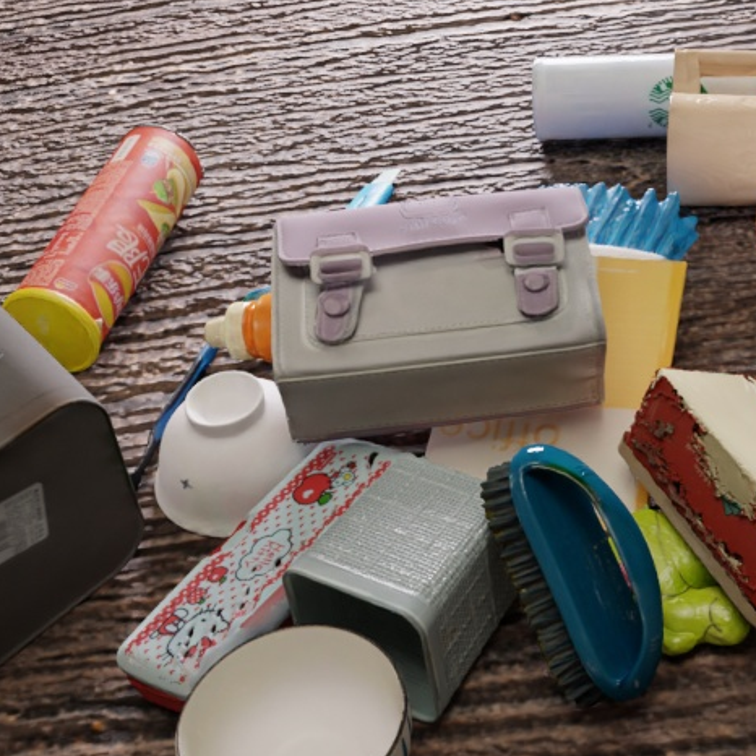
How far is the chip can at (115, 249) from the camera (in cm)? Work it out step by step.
Edge pixels: (187, 141), (38, 343)
True span parallel to the image plane: about 18.4 cm
Span in pixels = sqrt((187 - 38)^2 + (343 - 141)^2) = 251 px
Focal length: about 1490 px
Distance = focal length * true span / span in pixels = 1490 * 18.4 / 251 = 109.2 cm
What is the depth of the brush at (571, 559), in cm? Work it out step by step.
Edge pixels: (528, 445), (634, 698)
True span parallel to the image plane: about 14.4 cm
Span in pixels = sqrt((634 - 528)^2 + (698 - 445)^2) = 274 px
Distance = focal length * true span / span in pixels = 1490 * 14.4 / 274 = 78.3 cm
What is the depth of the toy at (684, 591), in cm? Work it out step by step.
Edge pixels: (649, 507), (681, 656)
True span parallel to the image plane: about 8.6 cm
Span in pixels = sqrt((681 - 649)^2 + (656 - 507)^2) = 152 px
Distance = focal length * true span / span in pixels = 1490 * 8.6 / 152 = 84.3 cm
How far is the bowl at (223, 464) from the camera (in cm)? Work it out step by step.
Edge pixels: (276, 386), (160, 509)
True span parallel to the image plane: about 10.7 cm
Span in pixels = sqrt((276 - 160)^2 + (509 - 386)^2) = 169 px
Distance = focal length * true span / span in pixels = 1490 * 10.7 / 169 = 94.3 cm
